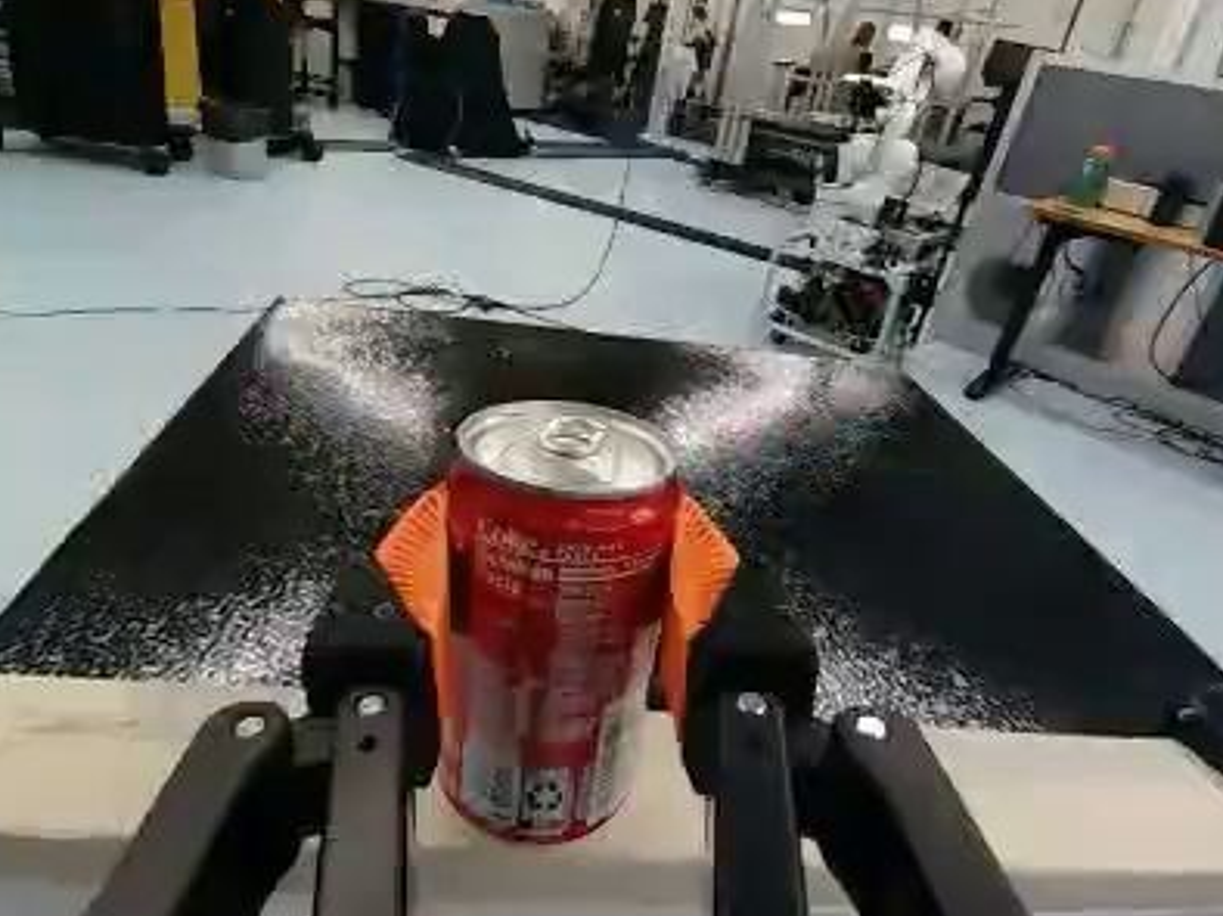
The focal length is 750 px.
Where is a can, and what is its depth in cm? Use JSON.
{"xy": [566, 631], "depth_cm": 17.1}
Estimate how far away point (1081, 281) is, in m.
3.026
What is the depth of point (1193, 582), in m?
1.926
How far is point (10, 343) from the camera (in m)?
2.013
